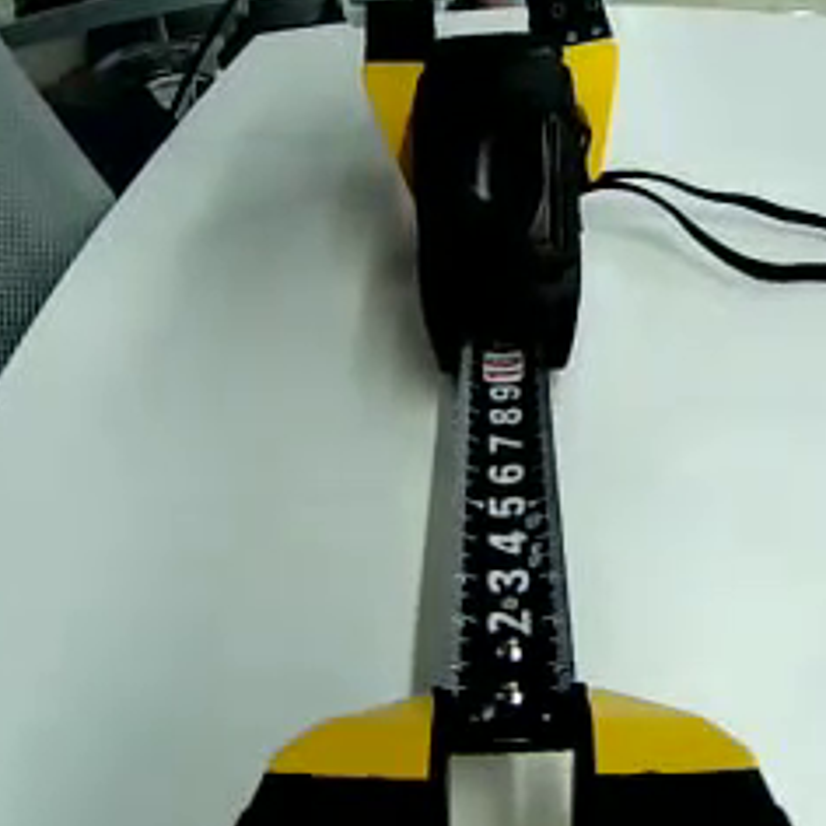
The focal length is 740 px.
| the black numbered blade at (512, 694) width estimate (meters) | 0.021 |
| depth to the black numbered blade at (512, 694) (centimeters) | 11.8 |
